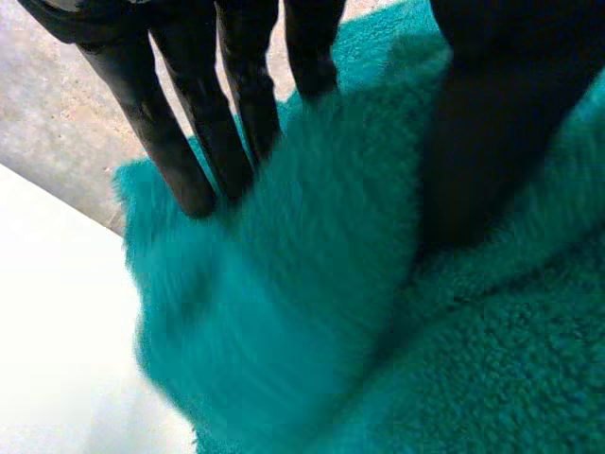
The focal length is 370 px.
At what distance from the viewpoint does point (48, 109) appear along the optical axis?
1.282ft

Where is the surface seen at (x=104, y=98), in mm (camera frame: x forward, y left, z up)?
(401, 217, 143)

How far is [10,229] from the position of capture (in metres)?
0.281

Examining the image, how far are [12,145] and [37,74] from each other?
7.9 cm

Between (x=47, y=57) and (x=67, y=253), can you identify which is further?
(x=47, y=57)

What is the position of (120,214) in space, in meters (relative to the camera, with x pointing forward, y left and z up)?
(0.428, 0.212, 0.018)

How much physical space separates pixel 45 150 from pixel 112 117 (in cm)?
7.9

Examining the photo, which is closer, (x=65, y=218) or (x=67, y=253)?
(x=67, y=253)

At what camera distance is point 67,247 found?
0.314m

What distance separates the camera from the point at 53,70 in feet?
1.263

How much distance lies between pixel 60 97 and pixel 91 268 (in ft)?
0.687

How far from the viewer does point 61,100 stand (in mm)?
392

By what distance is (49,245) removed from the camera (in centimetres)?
29.7

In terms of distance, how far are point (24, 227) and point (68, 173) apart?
13.1 cm

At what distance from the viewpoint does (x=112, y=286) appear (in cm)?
30.8

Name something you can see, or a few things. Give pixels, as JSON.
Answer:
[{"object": "teal fleece", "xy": [312, 313]}]

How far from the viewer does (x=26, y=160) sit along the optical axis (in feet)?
1.295
